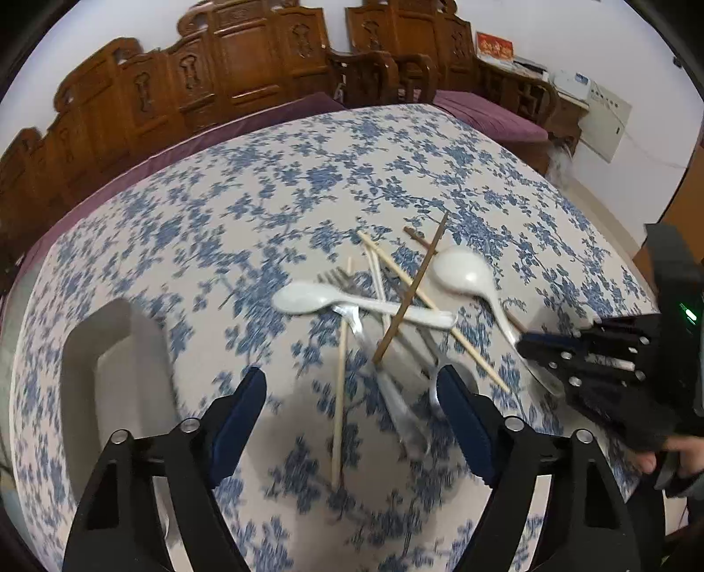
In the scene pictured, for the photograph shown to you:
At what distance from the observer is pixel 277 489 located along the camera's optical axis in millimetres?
149

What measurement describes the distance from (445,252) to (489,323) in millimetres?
77

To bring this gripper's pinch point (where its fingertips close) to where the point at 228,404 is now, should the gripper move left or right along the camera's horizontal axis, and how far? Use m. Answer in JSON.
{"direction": "left", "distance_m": 0.045}

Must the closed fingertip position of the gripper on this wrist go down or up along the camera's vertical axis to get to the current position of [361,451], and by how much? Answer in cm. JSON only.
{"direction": "down", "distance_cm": 7.0}

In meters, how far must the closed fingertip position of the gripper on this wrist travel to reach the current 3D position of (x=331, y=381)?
0.070

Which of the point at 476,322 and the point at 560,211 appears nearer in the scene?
the point at 476,322

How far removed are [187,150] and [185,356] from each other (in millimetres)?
905

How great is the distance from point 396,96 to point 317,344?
0.687 metres

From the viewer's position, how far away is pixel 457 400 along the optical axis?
0.317 feet

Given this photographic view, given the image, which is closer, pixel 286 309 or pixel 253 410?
pixel 253 410

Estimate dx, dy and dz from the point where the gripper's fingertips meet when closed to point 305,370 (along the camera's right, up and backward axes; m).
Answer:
(-0.035, -0.019, -0.069)

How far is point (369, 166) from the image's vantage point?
1.157ft

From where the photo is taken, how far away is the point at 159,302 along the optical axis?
24.0 cm

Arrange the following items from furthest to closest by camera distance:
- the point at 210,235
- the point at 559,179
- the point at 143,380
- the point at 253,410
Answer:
1. the point at 559,179
2. the point at 210,235
3. the point at 143,380
4. the point at 253,410

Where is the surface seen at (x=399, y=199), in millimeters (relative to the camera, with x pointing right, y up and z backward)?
(57, 119, -305)

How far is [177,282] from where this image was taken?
0.831 feet

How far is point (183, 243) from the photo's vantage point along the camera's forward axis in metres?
0.287

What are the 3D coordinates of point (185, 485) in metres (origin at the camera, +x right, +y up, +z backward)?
(-0.044, -0.049, -0.049)

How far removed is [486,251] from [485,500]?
235 mm

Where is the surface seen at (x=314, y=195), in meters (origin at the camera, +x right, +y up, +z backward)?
(-0.046, 0.129, -0.317)

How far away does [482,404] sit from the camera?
0.285 feet

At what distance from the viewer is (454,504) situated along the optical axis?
0.451 feet

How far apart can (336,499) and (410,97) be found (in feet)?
3.092

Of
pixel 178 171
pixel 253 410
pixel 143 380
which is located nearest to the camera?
pixel 253 410

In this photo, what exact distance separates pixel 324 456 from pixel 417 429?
0.068 m

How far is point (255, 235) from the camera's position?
0.283 m

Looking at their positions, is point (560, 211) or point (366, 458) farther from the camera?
point (560, 211)
